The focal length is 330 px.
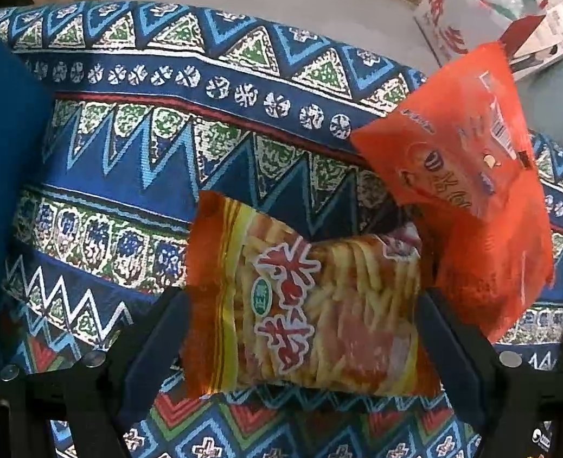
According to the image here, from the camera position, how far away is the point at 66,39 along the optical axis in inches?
5.35

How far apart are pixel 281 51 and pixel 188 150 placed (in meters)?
0.063

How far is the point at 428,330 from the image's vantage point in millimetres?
96

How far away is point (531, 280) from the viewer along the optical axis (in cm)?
14.4

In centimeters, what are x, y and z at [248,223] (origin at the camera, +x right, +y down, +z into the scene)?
(-1.1, -0.2, 11.4)

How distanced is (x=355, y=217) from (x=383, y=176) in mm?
36

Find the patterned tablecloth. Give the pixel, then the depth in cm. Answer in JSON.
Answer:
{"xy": [194, 117], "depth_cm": 13.7}

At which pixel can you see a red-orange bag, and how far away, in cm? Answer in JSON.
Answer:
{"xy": [466, 204], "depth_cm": 11.2}

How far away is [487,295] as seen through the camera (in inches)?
4.96

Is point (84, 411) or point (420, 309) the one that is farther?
point (420, 309)

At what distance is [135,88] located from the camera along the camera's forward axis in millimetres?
137

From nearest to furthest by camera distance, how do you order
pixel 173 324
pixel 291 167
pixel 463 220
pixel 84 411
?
1. pixel 84 411
2. pixel 173 324
3. pixel 463 220
4. pixel 291 167

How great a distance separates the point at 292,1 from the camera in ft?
1.886

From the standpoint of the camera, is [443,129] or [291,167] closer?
[443,129]

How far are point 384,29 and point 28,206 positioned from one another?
706mm

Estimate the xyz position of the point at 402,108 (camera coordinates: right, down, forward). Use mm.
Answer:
(47, -46, 116)

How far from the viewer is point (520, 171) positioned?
0.437 ft

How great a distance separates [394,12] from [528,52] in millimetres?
316

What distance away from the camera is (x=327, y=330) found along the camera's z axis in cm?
11.5
